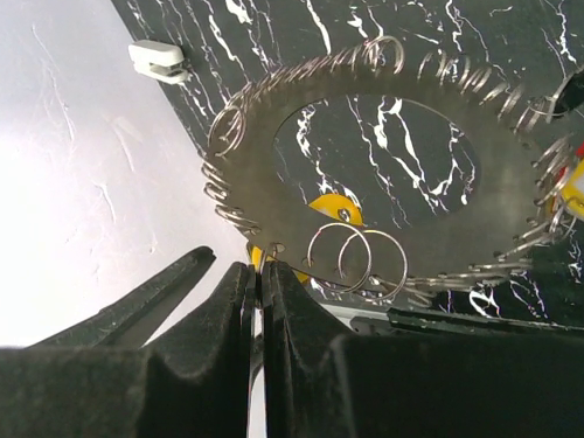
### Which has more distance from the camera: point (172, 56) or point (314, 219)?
point (172, 56)

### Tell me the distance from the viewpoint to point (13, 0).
58.0 cm

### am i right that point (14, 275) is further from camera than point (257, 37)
yep

